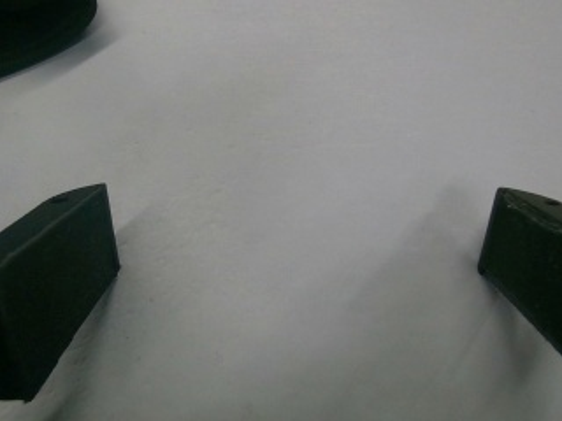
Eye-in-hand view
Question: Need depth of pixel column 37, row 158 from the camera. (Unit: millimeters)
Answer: ~108mm

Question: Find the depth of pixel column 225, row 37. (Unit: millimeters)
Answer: ~130mm

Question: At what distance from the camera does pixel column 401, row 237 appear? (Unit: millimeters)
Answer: ~103mm

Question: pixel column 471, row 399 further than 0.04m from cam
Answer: yes

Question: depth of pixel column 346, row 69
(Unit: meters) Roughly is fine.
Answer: ~0.13m

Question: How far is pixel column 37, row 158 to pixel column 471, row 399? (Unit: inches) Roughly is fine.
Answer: ~5in

